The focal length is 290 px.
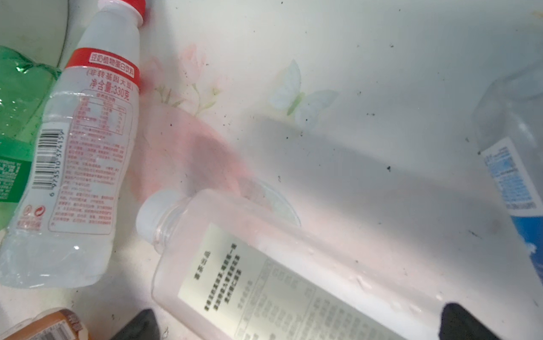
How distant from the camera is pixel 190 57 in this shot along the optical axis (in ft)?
0.737

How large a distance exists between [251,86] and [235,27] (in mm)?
47

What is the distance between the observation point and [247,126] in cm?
19.7

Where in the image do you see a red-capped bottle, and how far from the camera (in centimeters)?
[87,137], 19.1 centimeters

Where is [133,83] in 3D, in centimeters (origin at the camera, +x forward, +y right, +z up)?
(21.8, -10.0, 5.9)

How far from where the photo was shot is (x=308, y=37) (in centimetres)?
18.8

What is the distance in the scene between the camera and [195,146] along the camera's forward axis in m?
0.213

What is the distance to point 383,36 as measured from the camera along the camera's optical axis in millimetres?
168

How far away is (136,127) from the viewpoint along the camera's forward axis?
0.724ft

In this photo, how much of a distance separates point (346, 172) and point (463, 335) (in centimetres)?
9.9

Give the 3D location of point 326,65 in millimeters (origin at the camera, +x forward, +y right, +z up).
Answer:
(180, 36, 63)

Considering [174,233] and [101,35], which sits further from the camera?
[101,35]

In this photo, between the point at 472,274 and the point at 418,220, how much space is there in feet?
0.110

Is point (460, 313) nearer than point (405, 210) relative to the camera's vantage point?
Yes

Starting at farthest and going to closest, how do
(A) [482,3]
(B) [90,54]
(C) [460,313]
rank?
(B) [90,54] → (A) [482,3] → (C) [460,313]

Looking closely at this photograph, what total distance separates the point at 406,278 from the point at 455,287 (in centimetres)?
2.3

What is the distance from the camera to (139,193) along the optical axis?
0.227 meters

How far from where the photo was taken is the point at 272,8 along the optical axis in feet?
0.659

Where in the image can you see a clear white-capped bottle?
(278, 288)
